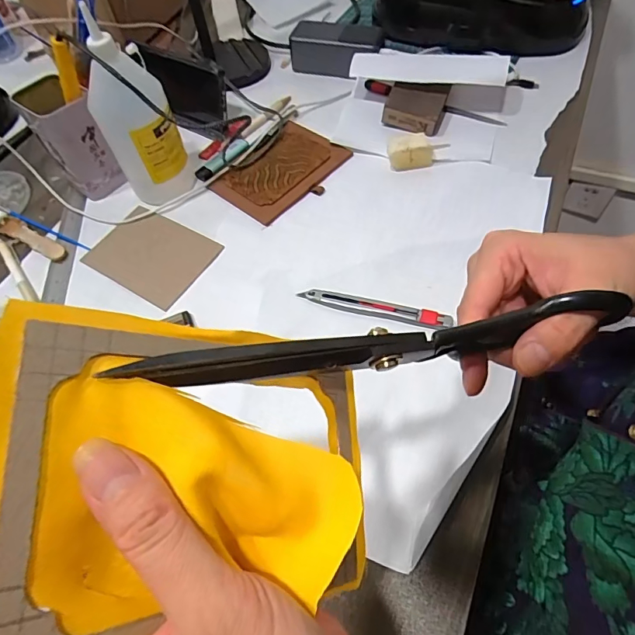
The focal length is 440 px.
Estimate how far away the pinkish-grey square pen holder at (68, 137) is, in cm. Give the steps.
Edges: (35, 80), (112, 192)
Actual size ≈ 16.3 cm
Size in the image = √((112 - 35)² + (192 - 80)²) = 136 px
Distance from the camera = focal length × actual size / size in the image = 440 × 16.3 / 136 = 52.7 cm
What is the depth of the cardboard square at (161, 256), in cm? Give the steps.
Edges: (81, 261), (222, 246)
Actual size ≈ 16.1 cm
Size in the image = √((222 - 81)² + (261 - 246)²) = 142 px
Distance from the camera = focal length × actual size / size in the image = 440 × 16.1 / 142 = 49.9 cm
